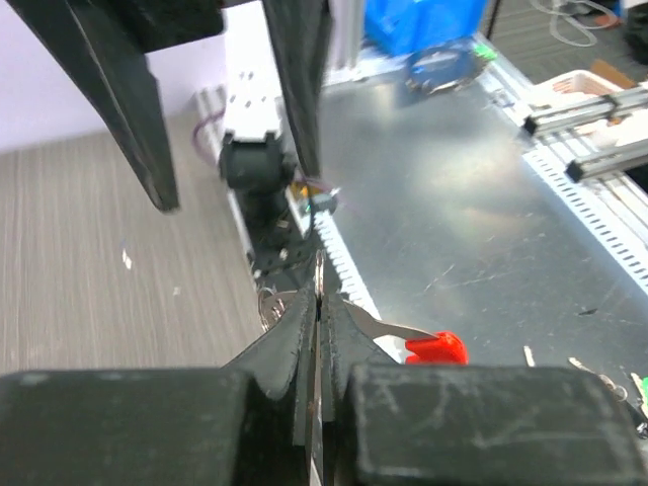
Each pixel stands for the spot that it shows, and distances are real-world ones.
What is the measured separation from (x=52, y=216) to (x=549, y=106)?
0.822 meters

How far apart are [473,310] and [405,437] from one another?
1.773ft

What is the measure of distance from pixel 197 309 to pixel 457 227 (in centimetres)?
36.5

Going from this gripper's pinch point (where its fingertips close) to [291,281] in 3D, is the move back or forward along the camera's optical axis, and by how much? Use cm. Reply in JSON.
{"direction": "forward", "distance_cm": 40.6}

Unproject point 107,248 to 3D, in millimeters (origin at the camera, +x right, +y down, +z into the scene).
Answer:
(-293, 8, 590)

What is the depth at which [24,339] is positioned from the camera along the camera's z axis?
0.511m

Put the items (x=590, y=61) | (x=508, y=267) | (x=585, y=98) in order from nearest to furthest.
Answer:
(x=508, y=267), (x=585, y=98), (x=590, y=61)

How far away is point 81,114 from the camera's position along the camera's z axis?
2.362ft

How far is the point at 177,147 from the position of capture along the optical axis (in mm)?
707

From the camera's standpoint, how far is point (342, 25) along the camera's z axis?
2.559 ft

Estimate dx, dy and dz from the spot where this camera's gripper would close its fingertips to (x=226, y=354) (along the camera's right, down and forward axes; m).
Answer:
(-0.110, 0.110, 0.354)

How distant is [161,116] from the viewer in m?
0.185

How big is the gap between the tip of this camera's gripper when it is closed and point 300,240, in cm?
44.2

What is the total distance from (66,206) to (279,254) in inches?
13.00

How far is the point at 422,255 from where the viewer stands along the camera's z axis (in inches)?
22.98

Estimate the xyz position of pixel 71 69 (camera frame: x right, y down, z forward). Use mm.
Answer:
(-82, -56, 141)

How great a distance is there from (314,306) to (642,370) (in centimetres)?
53.3

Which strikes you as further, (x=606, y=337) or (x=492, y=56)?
(x=492, y=56)

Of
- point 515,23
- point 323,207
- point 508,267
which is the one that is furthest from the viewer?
point 515,23

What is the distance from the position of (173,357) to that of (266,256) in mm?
167

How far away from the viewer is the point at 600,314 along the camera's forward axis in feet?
1.754

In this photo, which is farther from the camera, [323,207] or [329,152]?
[329,152]

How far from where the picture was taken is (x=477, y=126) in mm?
740

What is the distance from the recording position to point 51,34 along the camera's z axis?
0.441 feet

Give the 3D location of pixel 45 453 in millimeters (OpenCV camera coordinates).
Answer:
(-20, 15, 31)

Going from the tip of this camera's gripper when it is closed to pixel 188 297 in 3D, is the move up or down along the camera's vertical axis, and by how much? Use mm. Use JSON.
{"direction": "down", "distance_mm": 49}
